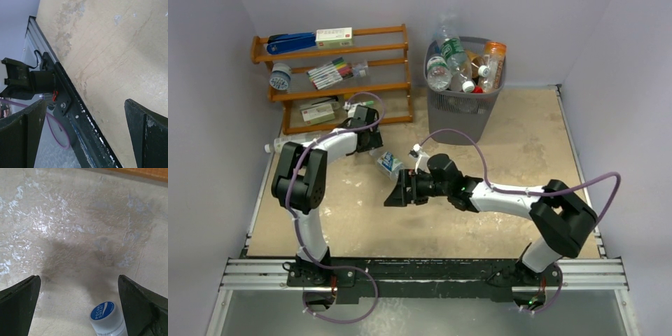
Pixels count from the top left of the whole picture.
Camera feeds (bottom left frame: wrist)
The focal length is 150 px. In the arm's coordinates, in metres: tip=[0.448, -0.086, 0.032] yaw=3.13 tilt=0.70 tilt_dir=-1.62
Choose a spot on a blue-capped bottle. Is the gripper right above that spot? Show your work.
Blue-capped bottle: pixel (107, 320)
Going straight down, the gripper lands at: (78, 273)
Offset right in the image ~ 0.026 m
Offset up in the image ~ -0.036 m
Image right, in the arm's axes = (cos(yaw), sin(yaw)) = (cos(3.13), sin(3.13)) = (-1.000, 0.012)
Image up, in the arm's axes = (-sin(yaw), cos(yaw)) = (-0.012, -1.000)
Move = offset right * image right + offset up * image up = 0.026 * (-1.000, 0.012) + (-0.036) * (-0.012, -1.000) = (-0.026, 0.036) m
Goal = tip + move = (0.448, -0.086) + (-0.026, 0.036) = (0.422, -0.050) m
Distance to move = sqrt((-0.026)**2 + 0.036**2) = 0.044 m
Lined up (within 0.02 m)? 0.044 >= 0.02, so no
